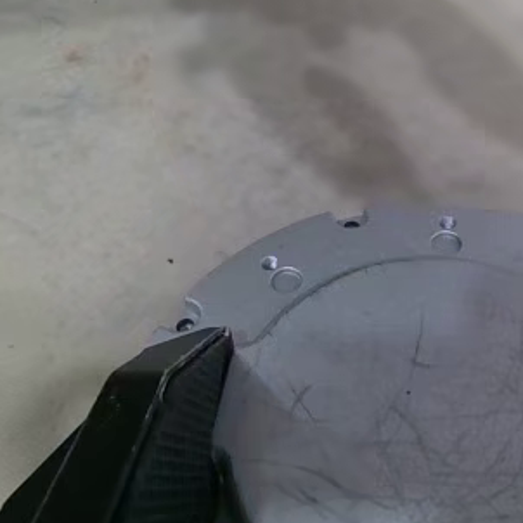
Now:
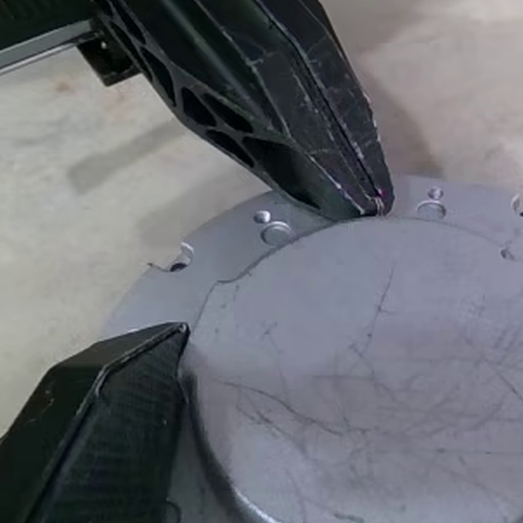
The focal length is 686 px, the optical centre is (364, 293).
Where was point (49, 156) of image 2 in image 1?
[59, 130]
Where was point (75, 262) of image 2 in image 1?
[87, 250]
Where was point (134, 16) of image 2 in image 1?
moved
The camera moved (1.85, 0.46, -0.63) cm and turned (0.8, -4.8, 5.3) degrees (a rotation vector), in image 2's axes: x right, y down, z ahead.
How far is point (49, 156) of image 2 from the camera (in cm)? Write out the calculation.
Match in image 1: (59, 130)
Lens distortion: small
Without the rotation = (59, 130) rotated by (-0.8, 4.8, -5.3) degrees = (114, 171)
Disparity in x = 114 - 49 = 65 px
Pixels from centre = 114 - 364 = -250 px
Depth = (focal length * move right - pixels from centre * move ahead) / disparity = (686 * 1.85 - (-250) * (-0.63)) / 65 = (1269.1 - 157.5) / 65 = 1111.6 / 65 = 17.1 cm
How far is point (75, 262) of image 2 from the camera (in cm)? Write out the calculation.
Match in image 1: (87, 250)
Lens distortion: small
Without the rotation = (87, 250) rotated by (-0.8, 4.8, -5.3) degrees = (150, 283)
Disparity in x = 150 - 75 = 75 px
Pixels from centre = 150 - 364 = -214 px
Depth = (focal length * move right - pixels from centre * move ahead) / disparity = (686 * 1.85 - (-214) * (-0.63)) / 75 = (1269.1 - 134.82) / 75 = 1134.28 / 75 = 15.1 cm
